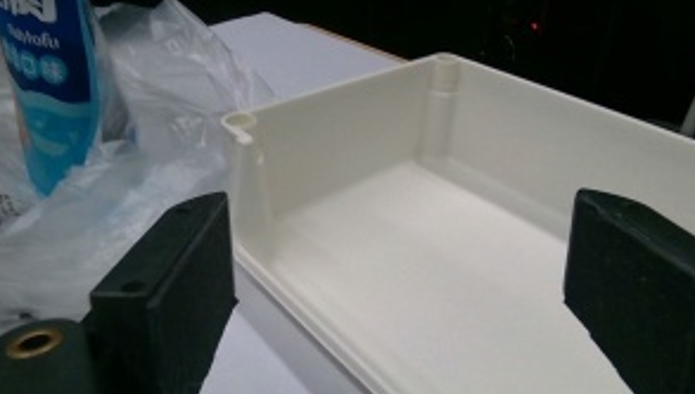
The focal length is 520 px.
**Estimate the camera's range to the point at 100,255. Use cm.**
25.3 cm

**Estimate the camera's range to the point at 475,205. Use cm.**
36.1 cm

**Estimate the camera's range to the point at 416,48. Use cm.**
170.8 cm

**Estimate the camera's range to the point at 558,136. Use cm.**
33.1 cm

**Estimate the camera's range to the point at 539,240. Use cm.**
33.4 cm

**Estimate the camera's range to the point at 544,202. Use cm.**
34.9 cm

**Determine whether the point at 556,300 is located at a distance greater than 20 cm from the camera. Write 1 for yes and 0 for no.**
1

